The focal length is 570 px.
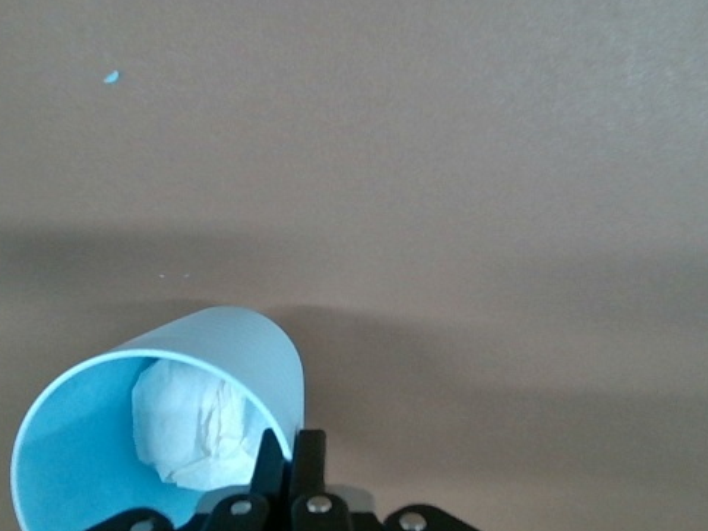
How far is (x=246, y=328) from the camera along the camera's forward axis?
0.690 ft

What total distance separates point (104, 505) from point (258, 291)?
4.12 inches

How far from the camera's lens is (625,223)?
0.24 metres

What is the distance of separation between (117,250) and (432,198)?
141 mm

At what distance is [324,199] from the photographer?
242 millimetres

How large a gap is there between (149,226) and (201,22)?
0.293 ft

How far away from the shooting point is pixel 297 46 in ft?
0.76

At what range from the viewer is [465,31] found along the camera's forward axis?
0.745 feet

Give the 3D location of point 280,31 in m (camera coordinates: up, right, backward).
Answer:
(0.097, -0.030, -0.230)

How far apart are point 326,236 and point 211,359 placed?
0.344ft

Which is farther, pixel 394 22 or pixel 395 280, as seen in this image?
pixel 395 280

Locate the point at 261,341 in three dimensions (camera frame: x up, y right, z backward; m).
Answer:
(-0.027, -0.033, -0.200)

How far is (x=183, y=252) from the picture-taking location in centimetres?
24.9

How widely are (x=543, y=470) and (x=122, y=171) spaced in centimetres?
23.2

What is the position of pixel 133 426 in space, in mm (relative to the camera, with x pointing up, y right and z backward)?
(-59, -81, -206)

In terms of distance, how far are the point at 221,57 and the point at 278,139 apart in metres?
0.04

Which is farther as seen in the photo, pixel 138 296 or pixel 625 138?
pixel 138 296

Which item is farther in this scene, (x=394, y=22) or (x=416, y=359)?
(x=416, y=359)

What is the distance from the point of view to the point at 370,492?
0.27m

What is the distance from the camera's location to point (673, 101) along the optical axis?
23.0 centimetres

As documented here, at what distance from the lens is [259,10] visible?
0.749ft
